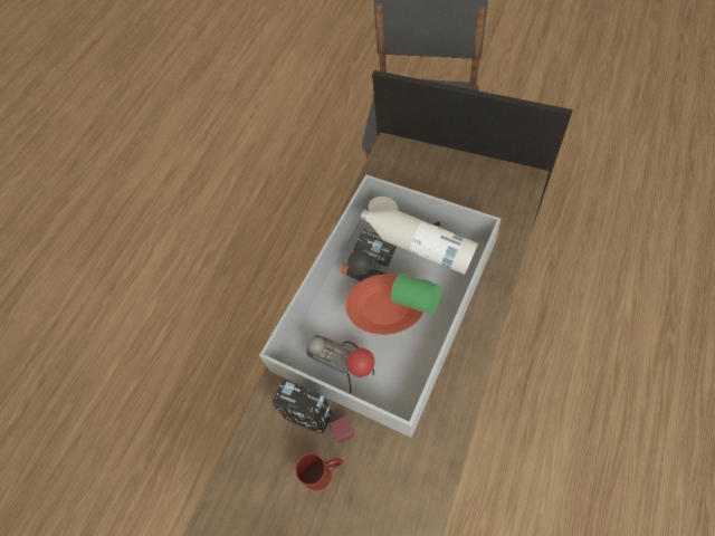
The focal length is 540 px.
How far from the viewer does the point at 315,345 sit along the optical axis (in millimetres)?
1312

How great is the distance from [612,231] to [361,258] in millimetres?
1482

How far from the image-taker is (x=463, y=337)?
55.25 inches

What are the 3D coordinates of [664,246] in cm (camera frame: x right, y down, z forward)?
(132.5, -9.4, 232.1)

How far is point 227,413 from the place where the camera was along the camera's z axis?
2.143 metres

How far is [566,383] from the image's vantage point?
207.4 centimetres

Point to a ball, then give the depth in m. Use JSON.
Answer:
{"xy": [360, 261], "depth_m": 1.416}

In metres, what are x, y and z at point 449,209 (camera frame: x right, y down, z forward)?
(0.255, -0.162, 1.488)

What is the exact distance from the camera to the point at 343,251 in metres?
1.563

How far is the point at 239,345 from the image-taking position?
2.282 metres

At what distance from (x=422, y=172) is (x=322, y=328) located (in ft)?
1.962

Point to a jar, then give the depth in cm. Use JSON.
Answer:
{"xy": [332, 355], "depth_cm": 134.0}

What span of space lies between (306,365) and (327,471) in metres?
0.286

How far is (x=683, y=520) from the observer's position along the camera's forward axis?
1.813 metres

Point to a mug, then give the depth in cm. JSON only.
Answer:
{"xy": [416, 294], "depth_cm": 129.4}

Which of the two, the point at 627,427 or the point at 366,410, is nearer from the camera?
the point at 366,410

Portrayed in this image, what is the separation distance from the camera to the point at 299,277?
7.928 feet

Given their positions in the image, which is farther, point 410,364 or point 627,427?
point 627,427

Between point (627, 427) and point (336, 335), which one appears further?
point (627, 427)

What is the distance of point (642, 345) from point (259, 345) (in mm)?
1547
